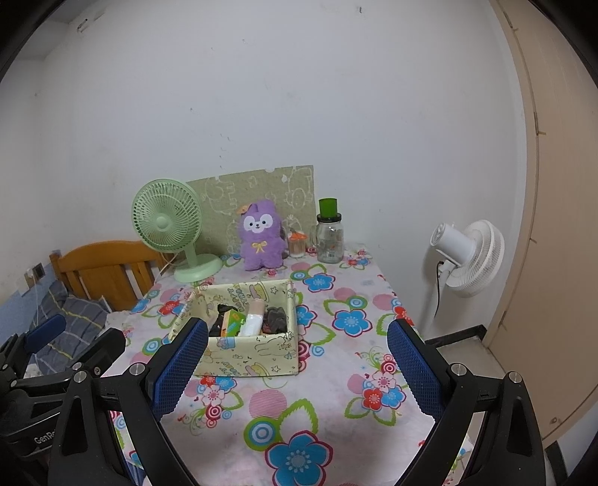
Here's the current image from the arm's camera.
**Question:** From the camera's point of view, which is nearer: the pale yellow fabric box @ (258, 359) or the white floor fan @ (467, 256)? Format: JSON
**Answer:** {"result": "pale yellow fabric box"}

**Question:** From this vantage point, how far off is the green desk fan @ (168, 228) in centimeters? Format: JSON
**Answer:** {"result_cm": 53.7}

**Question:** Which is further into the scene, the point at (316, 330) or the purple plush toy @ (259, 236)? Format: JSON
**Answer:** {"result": "purple plush toy @ (259, 236)"}

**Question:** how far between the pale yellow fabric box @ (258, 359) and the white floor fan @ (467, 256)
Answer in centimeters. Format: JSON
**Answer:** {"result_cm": 71.7}

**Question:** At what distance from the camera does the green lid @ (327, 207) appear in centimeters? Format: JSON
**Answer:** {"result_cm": 62.4}

